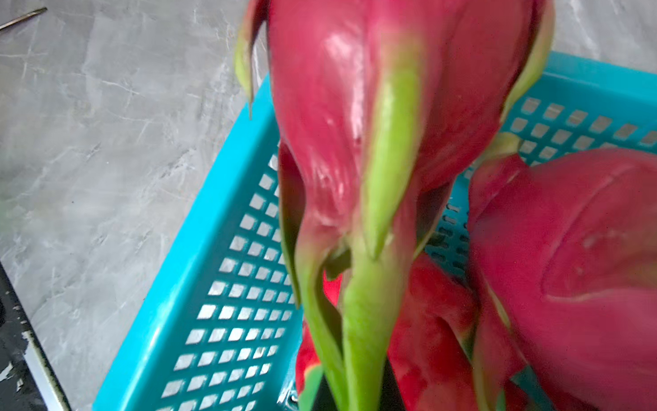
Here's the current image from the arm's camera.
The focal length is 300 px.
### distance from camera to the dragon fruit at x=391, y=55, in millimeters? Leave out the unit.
49

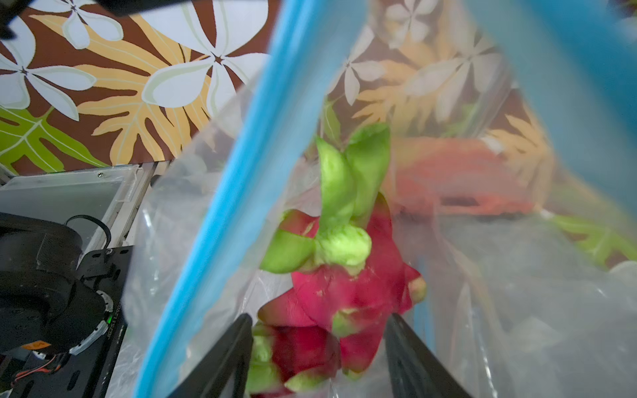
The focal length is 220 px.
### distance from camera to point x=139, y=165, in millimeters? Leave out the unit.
467

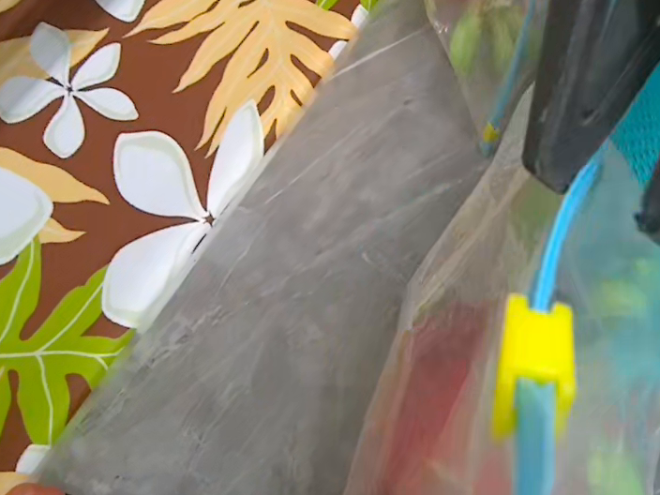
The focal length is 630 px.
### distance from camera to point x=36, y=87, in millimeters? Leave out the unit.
566

